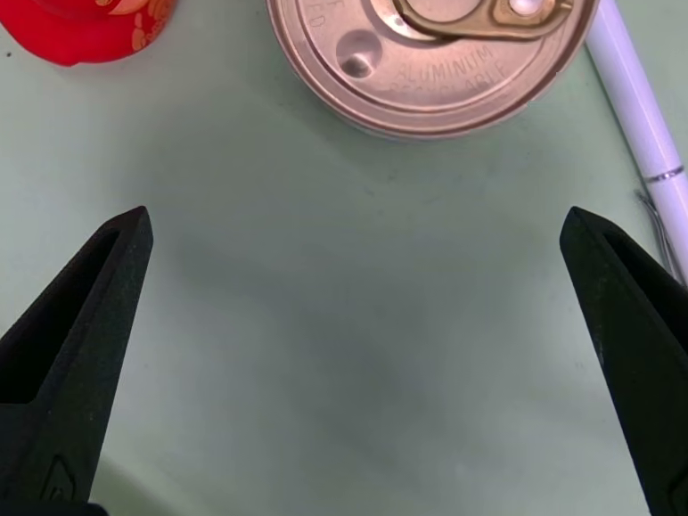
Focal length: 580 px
For this image, determine the depth of the gold pull-tab lid at (x=434, y=27). About 11.8 centimeters.
For this image, determine the depth of point (x=186, y=2). About 15.2 centimeters.
For this image, determine the depth of point (x=335, y=483). About 16.7 centimeters.
For this image, determine the depth of the white pen at (x=661, y=171). About 14.9 centimeters.
